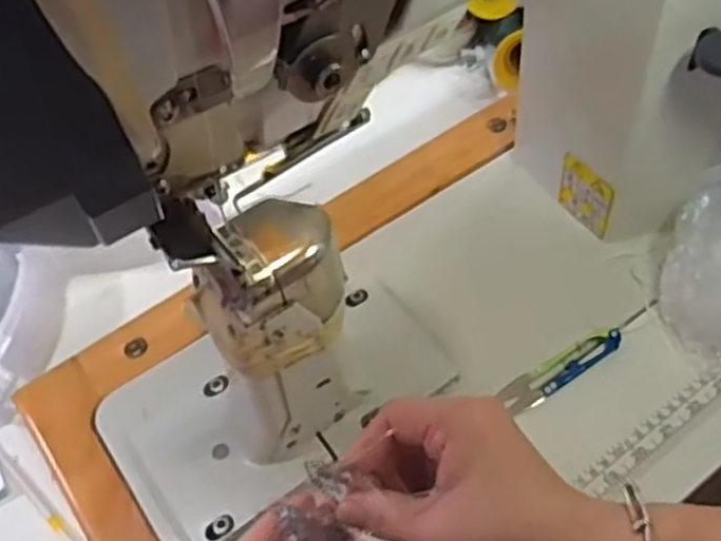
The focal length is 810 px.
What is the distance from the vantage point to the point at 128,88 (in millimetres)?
254

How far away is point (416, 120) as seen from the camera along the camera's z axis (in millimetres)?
755

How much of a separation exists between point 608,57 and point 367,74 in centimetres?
22.3

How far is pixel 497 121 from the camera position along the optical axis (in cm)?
68.0

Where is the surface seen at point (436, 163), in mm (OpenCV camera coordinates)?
(63, -88, 663)

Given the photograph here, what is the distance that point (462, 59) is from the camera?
782mm

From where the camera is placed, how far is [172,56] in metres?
0.260

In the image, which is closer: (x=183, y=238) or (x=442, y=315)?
(x=183, y=238)

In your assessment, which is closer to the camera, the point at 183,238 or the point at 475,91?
the point at 183,238

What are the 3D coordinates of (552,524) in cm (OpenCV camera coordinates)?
(8.4, 11.1, 35.0)

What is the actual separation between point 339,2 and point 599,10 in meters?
0.256

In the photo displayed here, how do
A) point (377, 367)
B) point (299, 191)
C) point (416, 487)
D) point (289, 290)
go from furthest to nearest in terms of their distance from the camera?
point (299, 191) → point (377, 367) → point (289, 290) → point (416, 487)

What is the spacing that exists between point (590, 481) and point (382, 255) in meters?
0.215

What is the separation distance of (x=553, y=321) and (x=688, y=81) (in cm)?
18.5

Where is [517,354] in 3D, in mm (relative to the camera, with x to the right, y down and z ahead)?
(108, 58, 547)

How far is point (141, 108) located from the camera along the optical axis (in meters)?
0.263

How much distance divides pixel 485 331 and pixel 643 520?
228 millimetres

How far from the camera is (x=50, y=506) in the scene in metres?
0.543

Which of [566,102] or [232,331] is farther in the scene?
[566,102]

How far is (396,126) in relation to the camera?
2.476ft

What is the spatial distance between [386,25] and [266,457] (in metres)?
0.313

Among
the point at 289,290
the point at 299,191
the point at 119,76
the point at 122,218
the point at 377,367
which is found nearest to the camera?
the point at 119,76

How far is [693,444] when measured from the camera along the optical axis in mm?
499
